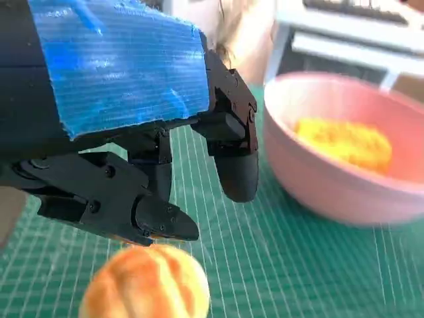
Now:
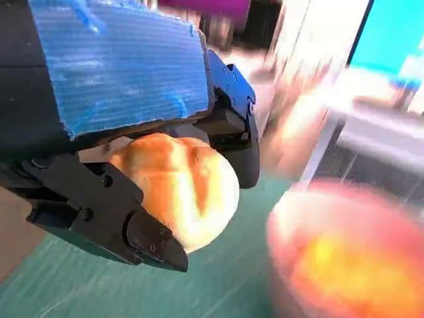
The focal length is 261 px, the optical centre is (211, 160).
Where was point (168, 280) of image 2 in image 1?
[178, 194]
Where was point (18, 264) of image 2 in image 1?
[26, 208]
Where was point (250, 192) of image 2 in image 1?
hidden
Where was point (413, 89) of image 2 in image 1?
out of view
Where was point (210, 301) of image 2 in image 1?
[220, 202]
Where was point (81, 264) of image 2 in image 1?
hidden
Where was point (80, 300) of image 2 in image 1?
hidden
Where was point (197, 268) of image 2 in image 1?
[201, 180]
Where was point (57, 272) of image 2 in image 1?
hidden
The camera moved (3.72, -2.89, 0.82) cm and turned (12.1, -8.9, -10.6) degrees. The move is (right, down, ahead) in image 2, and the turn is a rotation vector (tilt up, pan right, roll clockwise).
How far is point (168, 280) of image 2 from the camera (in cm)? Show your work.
In image 1: (178, 194)
Lens distortion: small
Without the rotation = (178, 194) rotated by (-12.1, 8.9, 10.6) degrees = (207, 248)
Shift in x = 207 − 168 = 39 px
Pixels from centre = 207 − 211 = -4 px
Depth = (focal length × move right − pixels from centre × move ahead) ÷ shift = (261 × 3.72 − (-4) × 0.82) ÷ 39 = (970.92 − (-3.28)) ÷ 39 = 974.2 ÷ 39 = 25.0 cm
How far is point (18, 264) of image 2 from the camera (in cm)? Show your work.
In image 1: (26, 208)
Lens distortion: small
Without the rotation = (26, 208) rotated by (-12.1, 8.9, 10.6) degrees = (64, 230)
Shift in x = 64 − 18 = 46 px
Pixels from centre = 64 − 211 = -147 px
Depth = (focal length × move right − pixels from centre × move ahead) ÷ shift = (261 × 3.72 − (-147) × 0.82) ÷ 46 = (970.92 − (-120.54)) ÷ 46 = 1091.46 ÷ 46 = 23.7 cm
